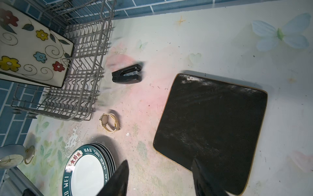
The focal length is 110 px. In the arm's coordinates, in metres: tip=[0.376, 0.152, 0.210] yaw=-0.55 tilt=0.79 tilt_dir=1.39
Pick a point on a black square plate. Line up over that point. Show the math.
Black square plate: at (211, 127)
Going straight down, the gripper lands at: (185, 144)
Error right in the image ≈ 0.062 m
Error up in the image ≈ 0.037 m
Image right, in the arm's axes = (cos(yaw), sin(yaw)) = (cos(-0.55), sin(-0.55)) = (0.853, -0.523)
Image up, in the arm's axes = (-sin(yaw), cos(yaw)) = (0.523, 0.853)
Move = error right × image right + error up × image up = 0.062 × (0.853, -0.523) + 0.037 × (0.523, 0.853) = (0.072, -0.001) m
New position = tip + move = (0.376, 0.152) + (0.072, -0.001) = (0.448, 0.151) m
Distance to move = √(0.072² + (-0.001)²) = 0.072 m
Already lined up (within 0.02 m)? 0.072 ≥ 0.02, so no
